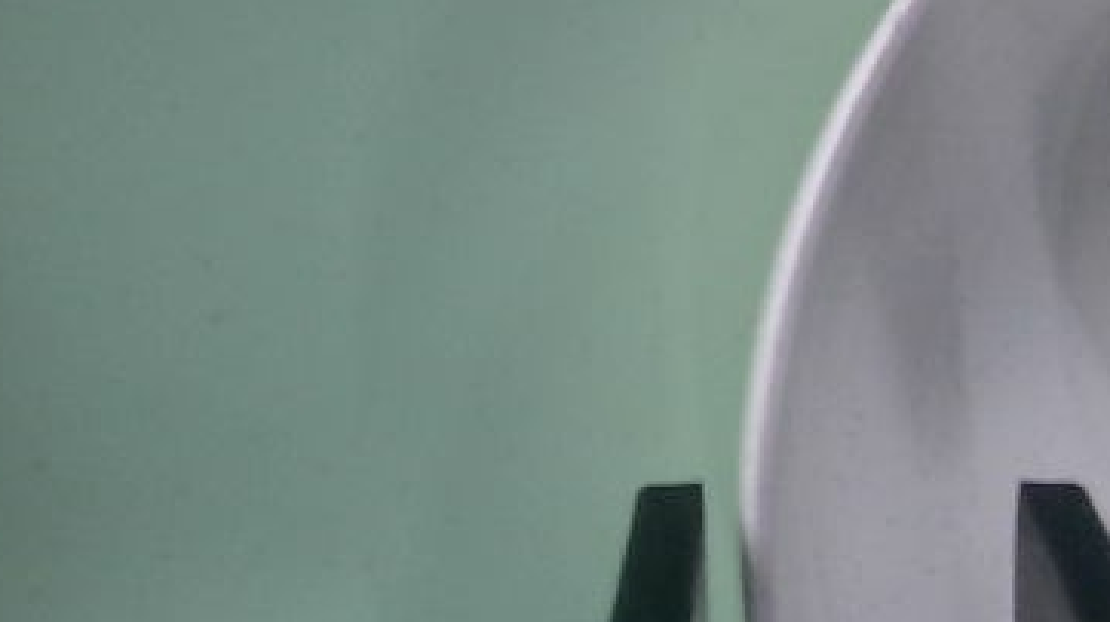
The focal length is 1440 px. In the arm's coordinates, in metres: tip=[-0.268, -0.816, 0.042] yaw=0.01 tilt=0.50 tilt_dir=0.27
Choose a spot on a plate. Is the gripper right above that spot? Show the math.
Plate: pixel (973, 335)
Going straight down, the gripper lands at: (867, 578)
Gap right in the picture: about 0.031 m
Gap up in the picture: about 0.022 m
Picture right, in the arm's axes = (cos(yaw), sin(yaw)) = (cos(0.01), sin(0.01)) = (1.000, 0.010)
Picture up, in the arm's axes = (-sin(yaw), cos(yaw)) = (-0.010, 1.000)
Move = gap right * picture right + gap up * picture up = 0.031 * (1.000, 0.010) + 0.022 * (-0.010, 1.000) = (0.031, 0.022) m
Target = tip + move = (-0.268, -0.816) + (0.031, 0.022) = (-0.237, -0.794) m
Distance to move = sqrt(0.031^2 + 0.022^2) = 0.038 m
Lined up (within 0.02 m)? 0.038 >= 0.02, so no
